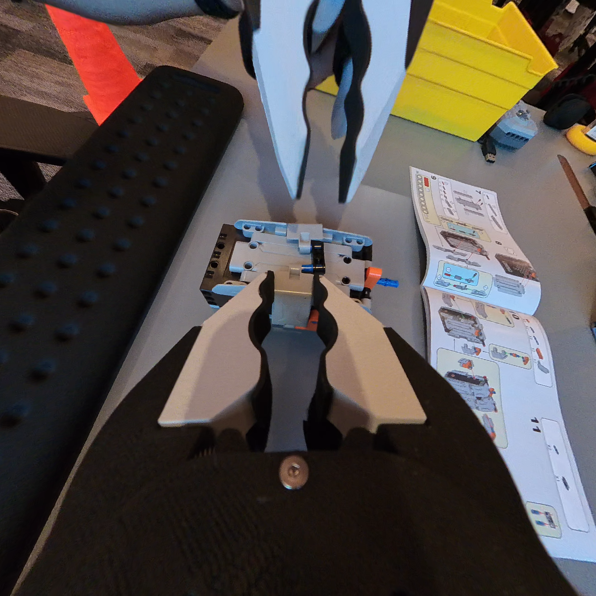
Q1. The yellow bin seen at (467, 71) or the assembly seen at (277, 255), which one's closer?
A1. the assembly

Q2. The surface at (329, 232) or the open instruction booklet seen at (477, 290), which one's closer?
A2. the surface at (329, 232)

Q3. The surface at (248, 174) or the surface at (31, 245), which one's closer?
A3. the surface at (31, 245)

